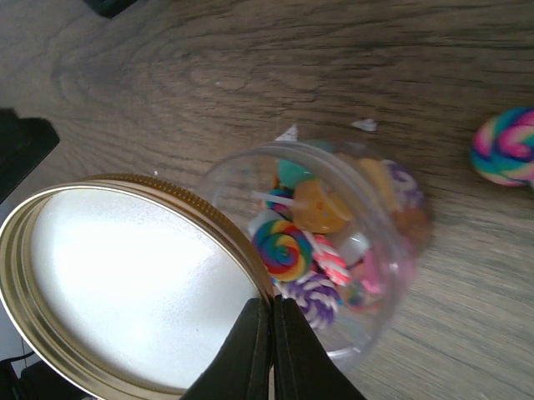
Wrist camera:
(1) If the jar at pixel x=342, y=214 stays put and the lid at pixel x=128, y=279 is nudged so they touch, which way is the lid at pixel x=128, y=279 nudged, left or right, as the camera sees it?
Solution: right
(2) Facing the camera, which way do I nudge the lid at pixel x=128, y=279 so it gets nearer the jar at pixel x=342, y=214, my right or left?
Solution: left
